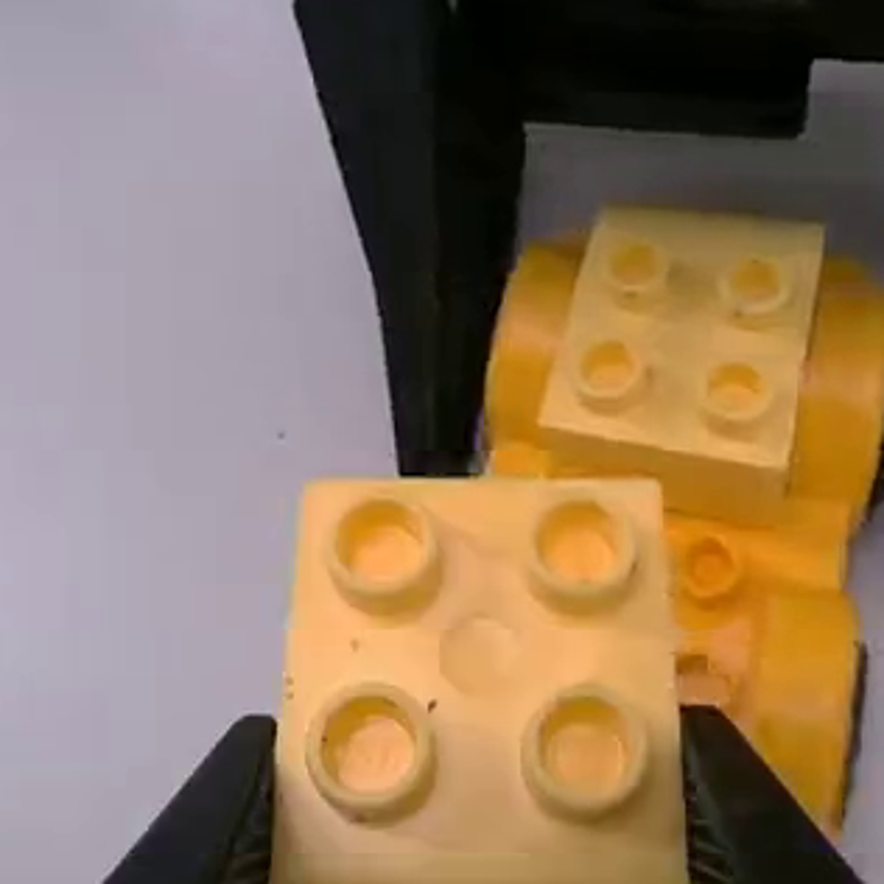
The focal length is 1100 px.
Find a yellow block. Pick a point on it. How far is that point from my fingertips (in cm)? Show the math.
Where the fingertips would meet: pixel (495, 776), depth ≈ 9.5 cm
Yellow block: pixel (479, 871), depth ≈ 8.1 cm
Ahead = object depth - fingertip depth = 8.1 - 9.5 = -1.4 cm
Right of the fingertips ≈ -0.1 cm
Down from the fingertips ≈ 0.2 cm
Straight-line distance = √(ahead² + right² + down²) = √((-1.4)² + (-0.1)² + 0.2²) = 1.4 cm
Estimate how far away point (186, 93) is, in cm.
23.8
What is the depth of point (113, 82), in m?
0.24
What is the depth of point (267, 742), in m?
0.09
